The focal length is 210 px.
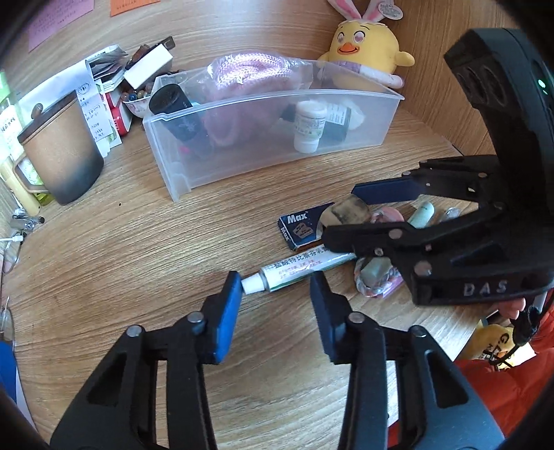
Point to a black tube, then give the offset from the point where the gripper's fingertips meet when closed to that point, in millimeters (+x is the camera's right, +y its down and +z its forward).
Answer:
(169, 100), offset (-70, -115, -22)

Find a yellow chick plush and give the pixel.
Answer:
[363,45]

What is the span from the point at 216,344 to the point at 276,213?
4.44 inches

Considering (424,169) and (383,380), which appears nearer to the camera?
(383,380)

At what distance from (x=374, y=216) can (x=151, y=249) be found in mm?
171

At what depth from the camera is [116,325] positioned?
10.1 cm

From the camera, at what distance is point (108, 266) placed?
0.415 ft

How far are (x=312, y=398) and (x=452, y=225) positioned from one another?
0.370 ft

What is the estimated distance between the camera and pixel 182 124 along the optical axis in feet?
0.396

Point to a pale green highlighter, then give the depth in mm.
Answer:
(420, 215), 150 mm

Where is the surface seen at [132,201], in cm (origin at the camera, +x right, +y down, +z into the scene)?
(-13.7, -2.1, 16.8)

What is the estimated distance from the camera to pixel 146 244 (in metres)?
0.141

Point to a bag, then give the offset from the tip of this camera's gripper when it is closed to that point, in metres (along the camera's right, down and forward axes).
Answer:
(249, 73), offset (-0.018, -0.135, -0.015)

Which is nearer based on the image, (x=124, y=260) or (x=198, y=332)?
(x=198, y=332)

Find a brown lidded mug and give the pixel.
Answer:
(60, 152)

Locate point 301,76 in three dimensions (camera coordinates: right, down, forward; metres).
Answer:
(0.019, -0.112, 0.132)

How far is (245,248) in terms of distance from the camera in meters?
0.144

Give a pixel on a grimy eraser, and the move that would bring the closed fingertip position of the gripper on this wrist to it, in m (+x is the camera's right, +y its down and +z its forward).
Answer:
(346, 211), offset (0.049, -0.043, 0.012)

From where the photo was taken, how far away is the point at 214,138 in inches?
5.65

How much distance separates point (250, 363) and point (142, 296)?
0.083 metres

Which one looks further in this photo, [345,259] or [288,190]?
[288,190]

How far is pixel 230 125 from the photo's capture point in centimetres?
14.1

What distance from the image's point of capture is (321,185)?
0.611ft
